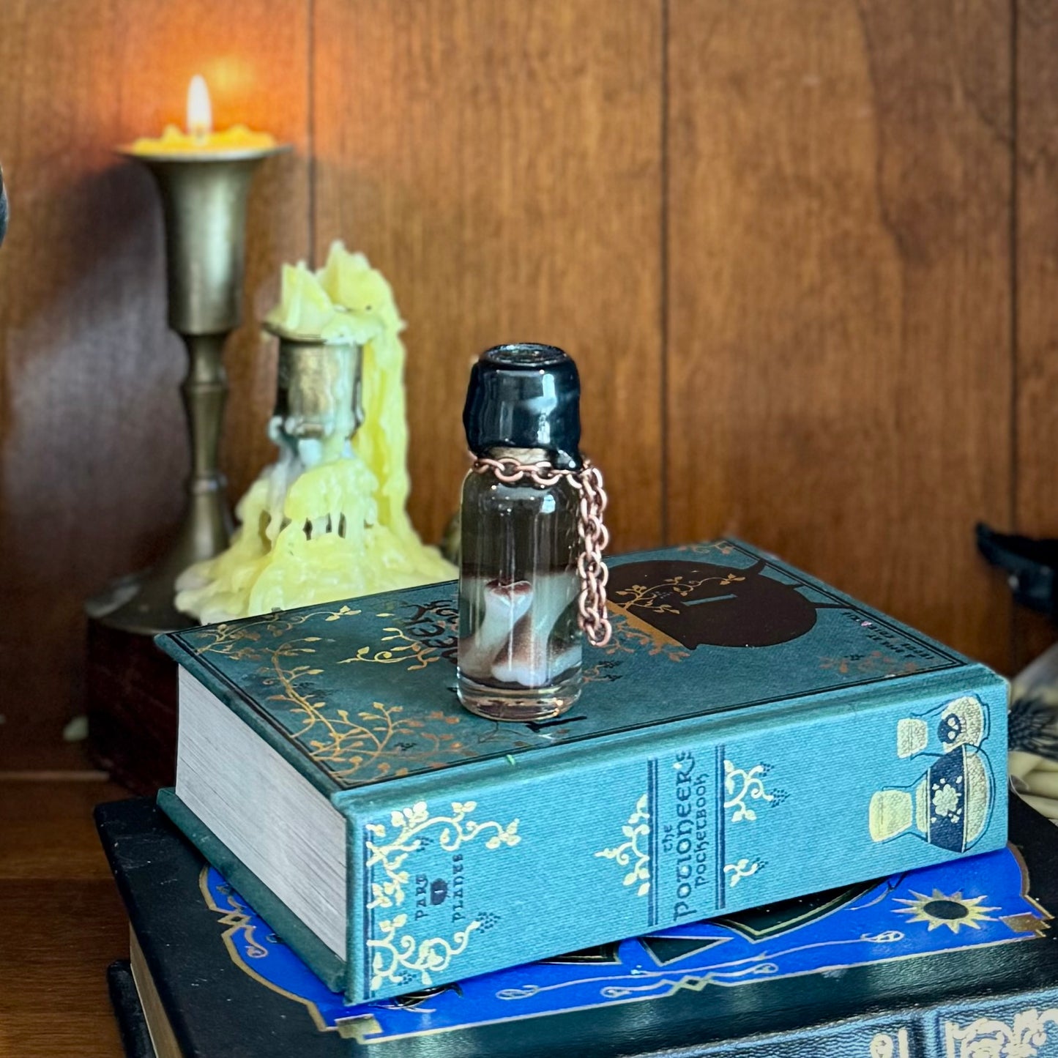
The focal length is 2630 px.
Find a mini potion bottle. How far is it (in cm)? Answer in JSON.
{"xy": [522, 535], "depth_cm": 57.1}
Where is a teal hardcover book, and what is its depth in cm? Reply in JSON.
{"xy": [591, 794], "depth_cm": 56.3}
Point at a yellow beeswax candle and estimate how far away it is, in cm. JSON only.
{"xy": [329, 475], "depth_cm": 70.3}
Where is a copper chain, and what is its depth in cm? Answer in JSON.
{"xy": [585, 532], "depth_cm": 57.8}
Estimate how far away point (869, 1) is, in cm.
82.5
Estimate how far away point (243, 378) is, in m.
0.81
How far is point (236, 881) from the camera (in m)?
0.59
